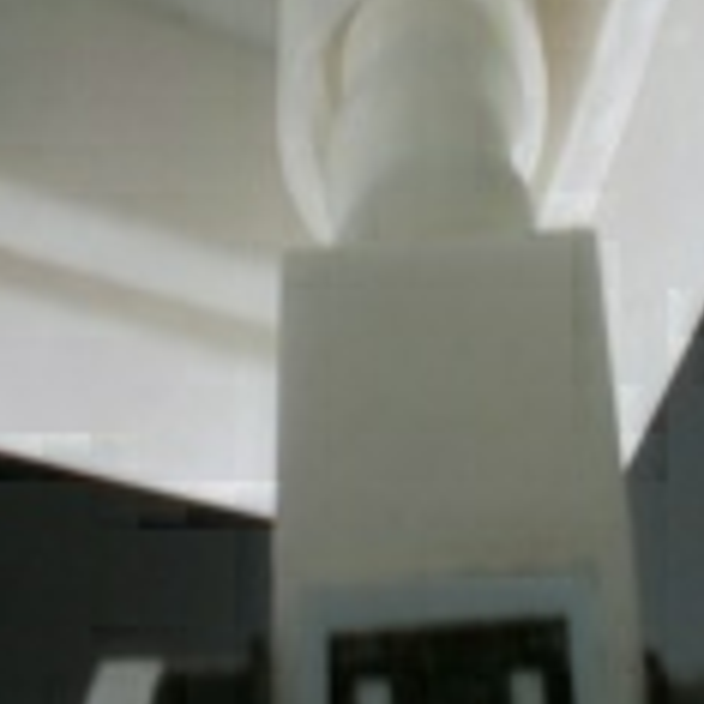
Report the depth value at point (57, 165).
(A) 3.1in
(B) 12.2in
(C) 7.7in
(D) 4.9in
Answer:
(D) 4.9in
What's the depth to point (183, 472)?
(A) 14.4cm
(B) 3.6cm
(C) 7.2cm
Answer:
(A) 14.4cm
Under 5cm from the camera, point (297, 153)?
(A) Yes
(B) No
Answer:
(B) No
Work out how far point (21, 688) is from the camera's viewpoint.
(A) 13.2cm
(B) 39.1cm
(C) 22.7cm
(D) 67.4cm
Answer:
(C) 22.7cm
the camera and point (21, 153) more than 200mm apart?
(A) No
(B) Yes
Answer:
(A) No
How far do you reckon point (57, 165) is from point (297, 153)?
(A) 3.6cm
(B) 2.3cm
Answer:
(A) 3.6cm
